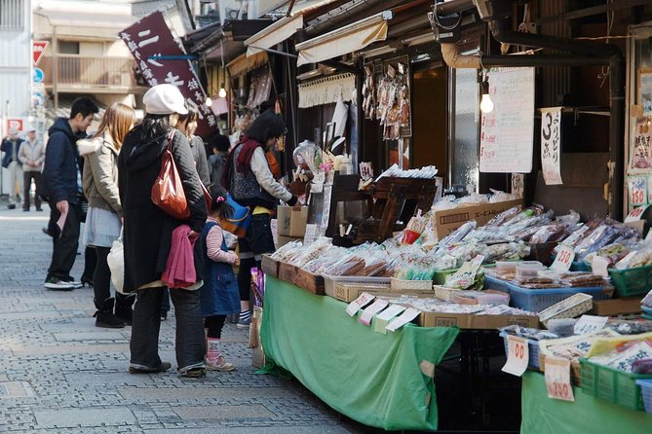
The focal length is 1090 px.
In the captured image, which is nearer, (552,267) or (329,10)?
(552,267)

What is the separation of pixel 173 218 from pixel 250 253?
2791 mm

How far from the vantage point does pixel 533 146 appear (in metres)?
8.36

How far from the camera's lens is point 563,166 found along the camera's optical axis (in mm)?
8062

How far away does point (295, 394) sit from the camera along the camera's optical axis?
775cm

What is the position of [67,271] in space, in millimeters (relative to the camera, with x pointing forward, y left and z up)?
(13414, 3179, -678)

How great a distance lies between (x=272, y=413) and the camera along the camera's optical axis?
23.3 ft

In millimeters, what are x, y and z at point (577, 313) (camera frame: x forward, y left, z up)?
(5750, -1327, -512)

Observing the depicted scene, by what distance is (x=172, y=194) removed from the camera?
7.66m

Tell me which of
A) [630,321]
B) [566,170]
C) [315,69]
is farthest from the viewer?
[315,69]

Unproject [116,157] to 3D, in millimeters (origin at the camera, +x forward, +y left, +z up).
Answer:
(10273, 1976, 565)

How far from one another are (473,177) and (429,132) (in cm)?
186

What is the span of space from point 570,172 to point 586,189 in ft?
0.67

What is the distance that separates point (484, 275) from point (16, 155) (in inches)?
1108

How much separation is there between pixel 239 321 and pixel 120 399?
3445 millimetres

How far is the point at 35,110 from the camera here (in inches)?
1638

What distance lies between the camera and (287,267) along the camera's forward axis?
312 inches

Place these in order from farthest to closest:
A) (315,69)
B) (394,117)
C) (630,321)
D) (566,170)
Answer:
(315,69)
(394,117)
(566,170)
(630,321)

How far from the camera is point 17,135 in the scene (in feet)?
111

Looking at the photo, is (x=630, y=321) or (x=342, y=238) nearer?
(x=630, y=321)

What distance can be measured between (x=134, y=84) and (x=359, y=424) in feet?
151

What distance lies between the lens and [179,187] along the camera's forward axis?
7730 millimetres

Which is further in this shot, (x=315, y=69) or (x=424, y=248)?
(x=315, y=69)
